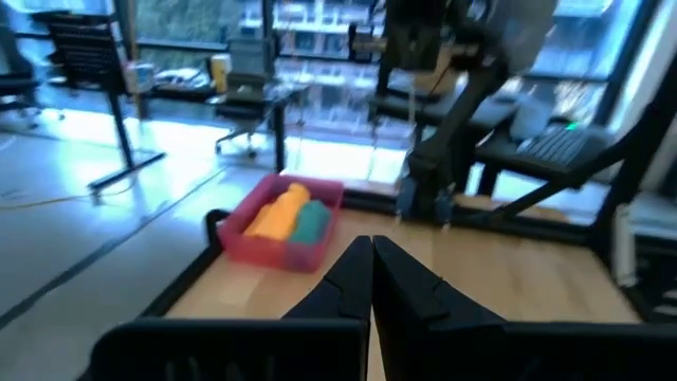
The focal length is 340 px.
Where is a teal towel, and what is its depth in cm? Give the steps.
Pixel: (310, 221)
Endpoints: (297, 218), (326, 229)
Size in the image = sqrt((326 - 297)**2 + (229 - 218)**2) = 31 px
Real size ~ 6.3 cm
Depth = focal length * real size / size in the image = 340 * 6.3 / 31 = 69.1 cm
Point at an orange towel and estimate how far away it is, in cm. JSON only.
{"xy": [276, 215], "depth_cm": 68.7}
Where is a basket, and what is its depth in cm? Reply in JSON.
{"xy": [264, 254], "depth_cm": 59.6}
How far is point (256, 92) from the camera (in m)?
2.05
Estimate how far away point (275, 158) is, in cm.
271.3
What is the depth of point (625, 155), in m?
0.62
